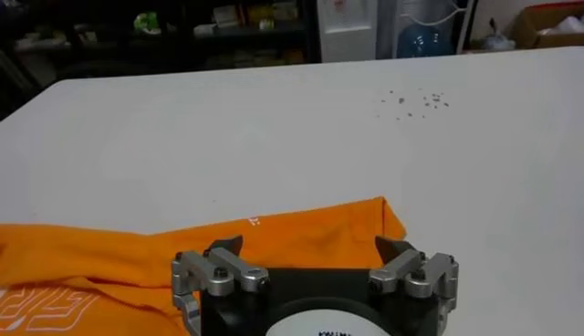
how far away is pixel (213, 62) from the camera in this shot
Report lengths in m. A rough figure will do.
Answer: The camera is 2.03m from pixel (213, 62).
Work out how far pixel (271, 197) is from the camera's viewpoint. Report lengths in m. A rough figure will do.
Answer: It's 0.40m away.
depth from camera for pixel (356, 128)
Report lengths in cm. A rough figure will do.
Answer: Its depth is about 47cm.
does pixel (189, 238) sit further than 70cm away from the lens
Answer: No.
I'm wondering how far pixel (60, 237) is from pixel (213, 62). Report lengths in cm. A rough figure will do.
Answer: Around 185cm, point to point.
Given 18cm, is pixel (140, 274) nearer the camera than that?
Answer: No.
